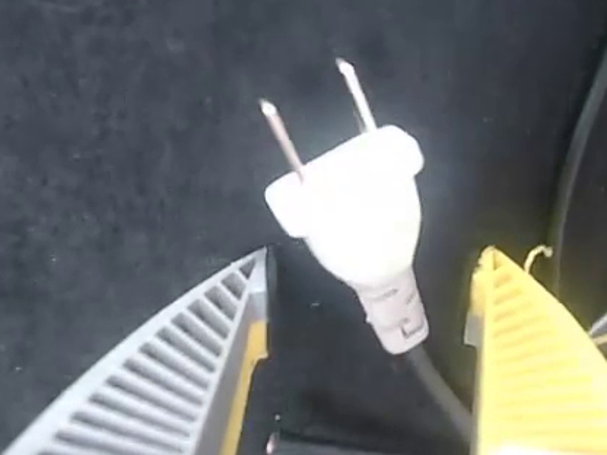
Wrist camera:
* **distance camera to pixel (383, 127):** 5 in
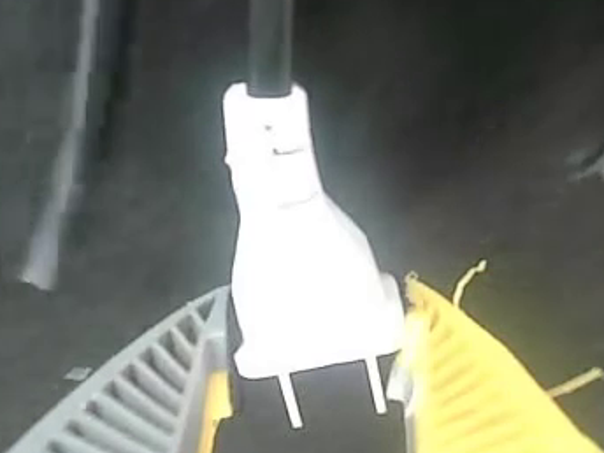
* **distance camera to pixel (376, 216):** 5 in
